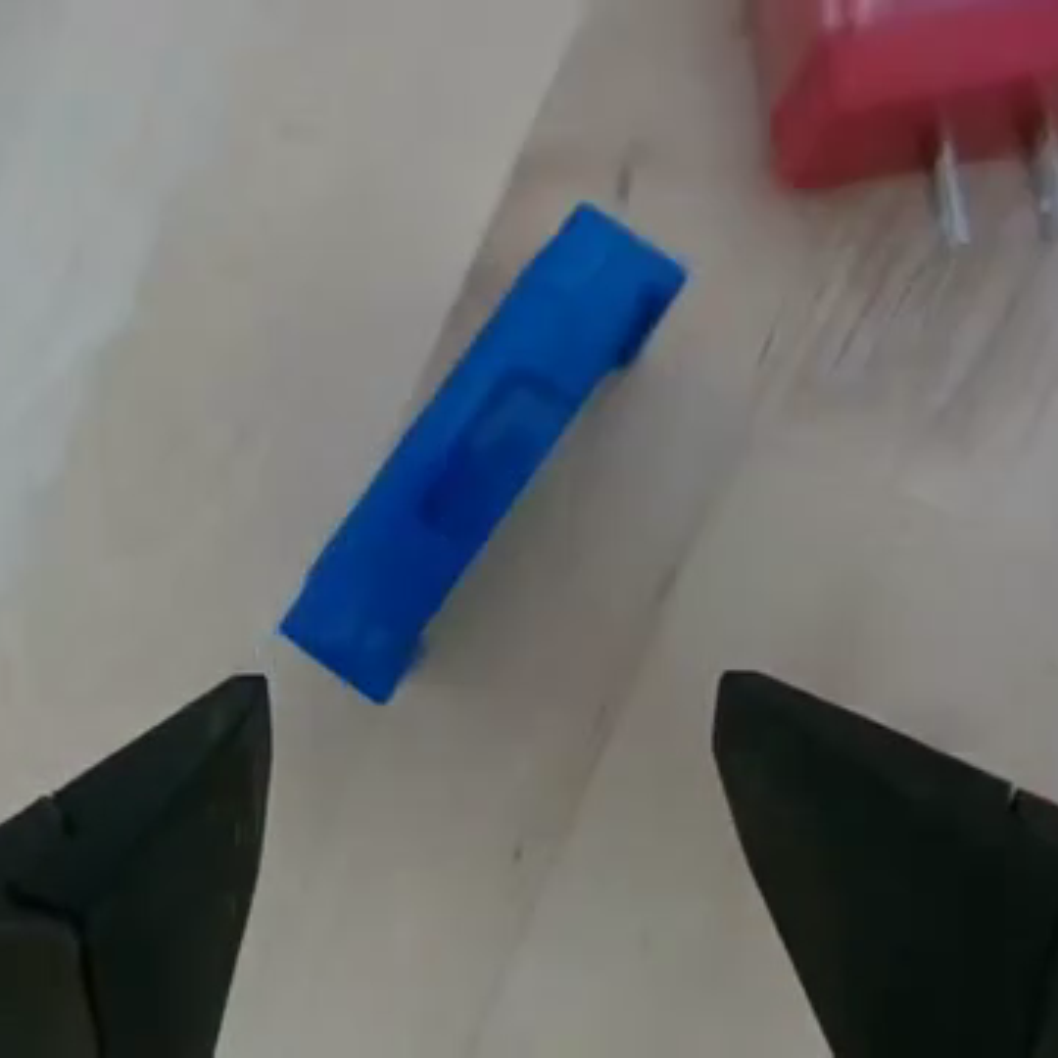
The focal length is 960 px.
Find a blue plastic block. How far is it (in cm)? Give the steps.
Position in the image: (592, 295)
Edge pixels: (326, 663), (634, 237)
Span in pixels = sqrt((634 - 326)**2 + (663 - 237)**2) = 526 px
Actual span ~ 5.8 cm
Distance from the camera = focal length * actual span / span in pixels = 960 * 5.8 / 526 = 10.6 cm
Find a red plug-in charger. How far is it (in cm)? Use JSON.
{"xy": [918, 86], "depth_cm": 11.1}
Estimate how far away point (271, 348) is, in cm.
14.4
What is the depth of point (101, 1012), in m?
0.062
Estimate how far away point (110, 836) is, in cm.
6.8
